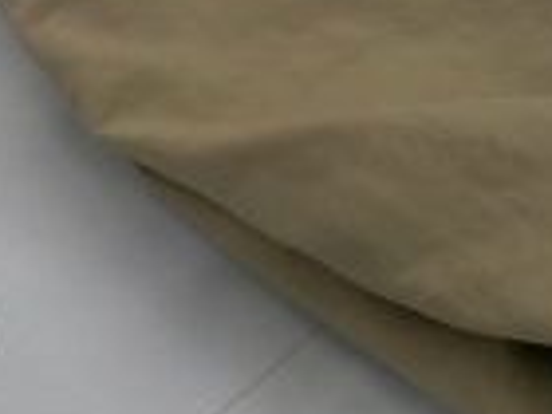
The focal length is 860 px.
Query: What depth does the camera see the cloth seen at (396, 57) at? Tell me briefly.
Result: From the viewpoint of this photo, the cloth seen at (396, 57) is 0.203 m away.
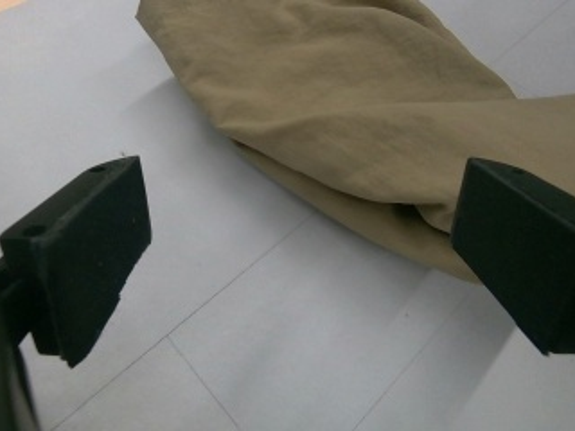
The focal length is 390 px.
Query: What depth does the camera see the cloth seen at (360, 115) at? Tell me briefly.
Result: From the viewpoint of this photo, the cloth seen at (360, 115) is 0.174 m away.
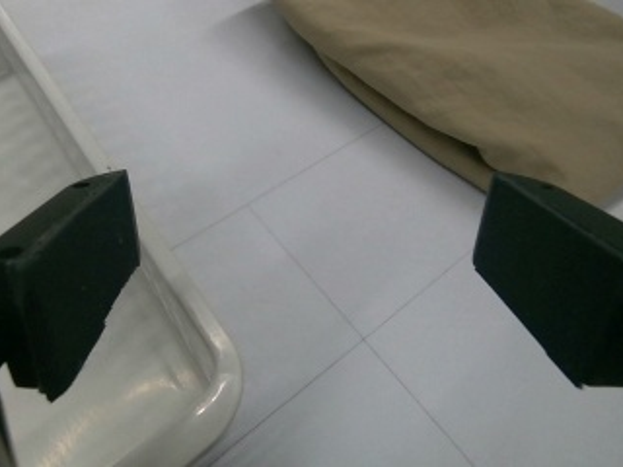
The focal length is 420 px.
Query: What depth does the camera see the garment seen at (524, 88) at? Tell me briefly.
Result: From the viewpoint of this photo, the garment seen at (524, 88) is 0.246 m away.
